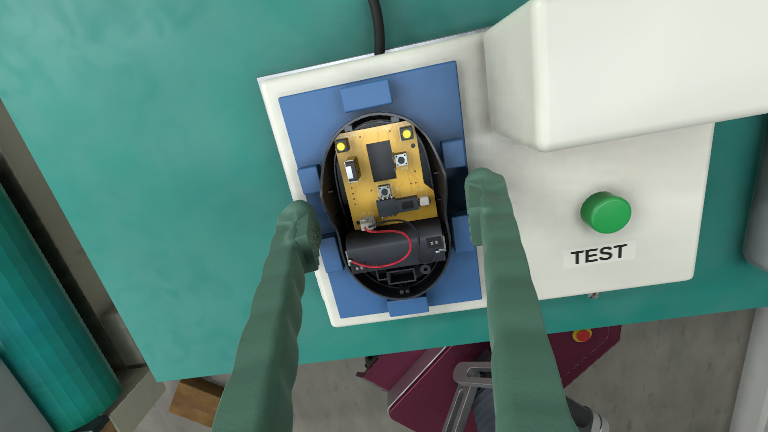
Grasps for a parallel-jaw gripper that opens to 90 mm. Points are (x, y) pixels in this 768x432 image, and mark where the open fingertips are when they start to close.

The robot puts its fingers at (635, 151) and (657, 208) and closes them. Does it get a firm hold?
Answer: No

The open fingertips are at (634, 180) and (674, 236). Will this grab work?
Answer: No

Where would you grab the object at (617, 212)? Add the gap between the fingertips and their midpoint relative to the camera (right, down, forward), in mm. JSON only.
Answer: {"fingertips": [[576, 241], [629, 175]], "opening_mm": 43, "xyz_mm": [118, -3, 181]}

